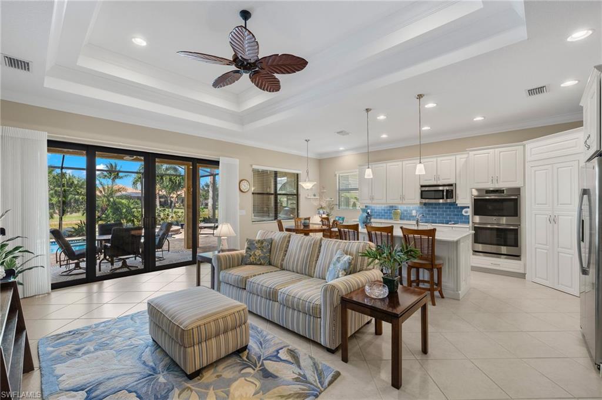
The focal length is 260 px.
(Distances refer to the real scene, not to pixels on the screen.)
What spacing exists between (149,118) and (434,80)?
4.55m

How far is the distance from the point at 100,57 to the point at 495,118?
20.7 ft

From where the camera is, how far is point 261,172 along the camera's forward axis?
689 cm

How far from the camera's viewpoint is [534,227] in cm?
440

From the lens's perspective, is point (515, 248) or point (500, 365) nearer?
point (500, 365)

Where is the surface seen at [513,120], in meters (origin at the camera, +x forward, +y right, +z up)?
(4.89, 3.94, 1.47)

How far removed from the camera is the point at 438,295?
3875 mm

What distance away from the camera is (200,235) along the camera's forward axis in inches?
227

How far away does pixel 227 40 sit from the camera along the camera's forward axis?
3193 millimetres

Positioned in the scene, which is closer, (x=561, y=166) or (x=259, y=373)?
(x=259, y=373)

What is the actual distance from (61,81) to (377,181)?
6281 mm

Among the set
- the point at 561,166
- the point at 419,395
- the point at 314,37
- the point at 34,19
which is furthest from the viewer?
the point at 561,166

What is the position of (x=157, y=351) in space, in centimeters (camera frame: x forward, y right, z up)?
(243, -132, -140)

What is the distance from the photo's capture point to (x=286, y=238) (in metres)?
3.82

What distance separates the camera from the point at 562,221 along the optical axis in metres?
3.97

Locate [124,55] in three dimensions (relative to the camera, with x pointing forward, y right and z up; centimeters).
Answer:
(356, -239, 195)

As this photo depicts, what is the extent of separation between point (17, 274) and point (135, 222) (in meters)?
2.05

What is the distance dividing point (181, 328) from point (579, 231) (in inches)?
149

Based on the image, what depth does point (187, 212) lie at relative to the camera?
5.57m

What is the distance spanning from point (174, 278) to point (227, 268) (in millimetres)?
1706

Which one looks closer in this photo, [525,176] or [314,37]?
[314,37]

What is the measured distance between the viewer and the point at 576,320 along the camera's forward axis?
120 inches

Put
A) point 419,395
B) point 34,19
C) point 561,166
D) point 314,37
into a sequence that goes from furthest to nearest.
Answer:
point 561,166 → point 314,37 → point 34,19 → point 419,395
